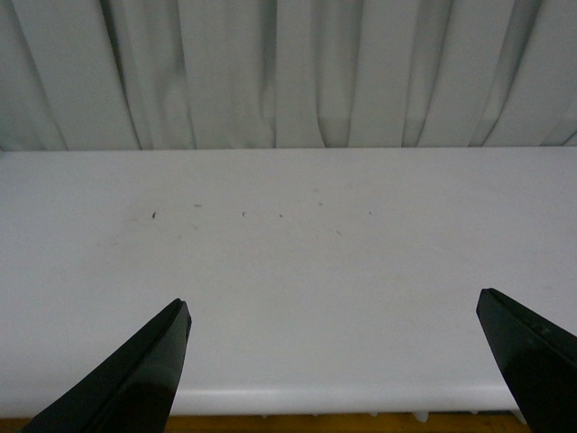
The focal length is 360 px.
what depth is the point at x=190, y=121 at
63.5 centimetres.
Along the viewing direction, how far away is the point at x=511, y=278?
43.0 centimetres.
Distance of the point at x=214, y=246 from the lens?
47.1 centimetres.
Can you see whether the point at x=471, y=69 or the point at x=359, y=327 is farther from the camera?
The point at x=471, y=69.
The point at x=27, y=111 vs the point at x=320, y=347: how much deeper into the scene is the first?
26.8 centimetres.
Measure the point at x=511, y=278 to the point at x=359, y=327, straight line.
20.9 centimetres.
